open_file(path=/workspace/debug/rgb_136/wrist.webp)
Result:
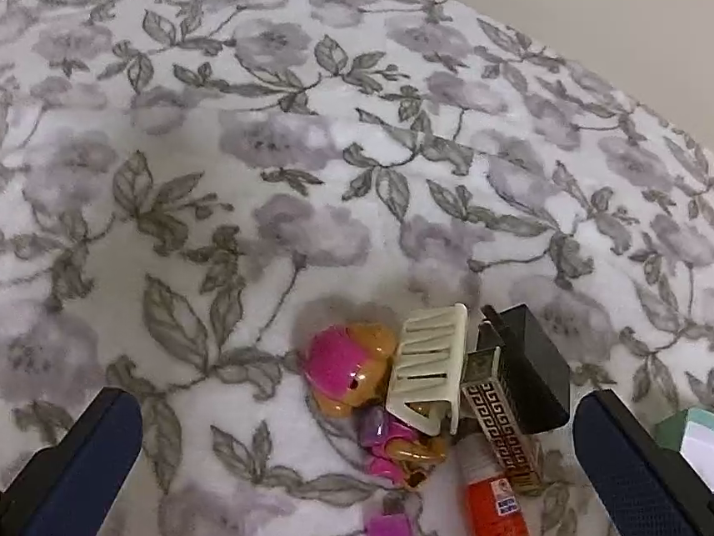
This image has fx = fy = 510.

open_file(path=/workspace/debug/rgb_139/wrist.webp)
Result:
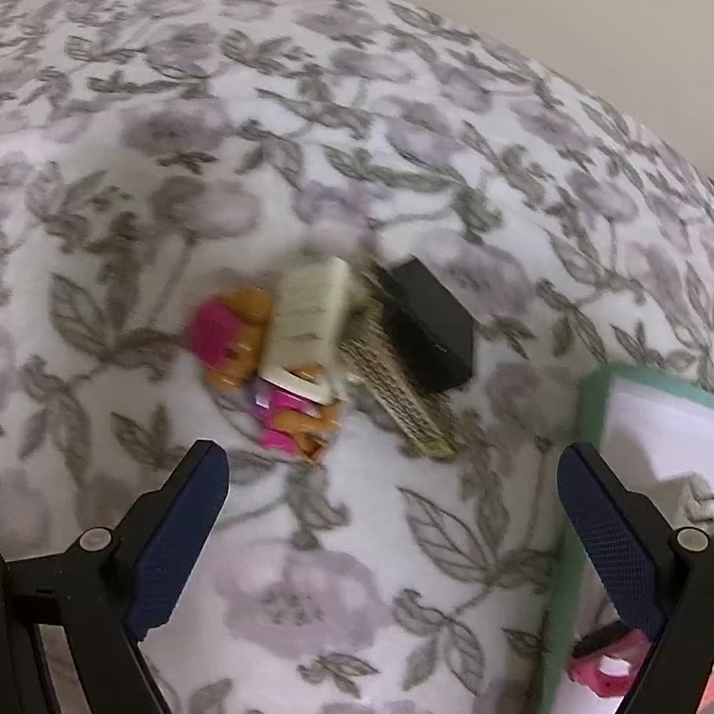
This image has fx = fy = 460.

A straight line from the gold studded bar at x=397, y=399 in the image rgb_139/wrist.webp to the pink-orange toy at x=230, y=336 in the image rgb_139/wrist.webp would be 7.2 cm long.
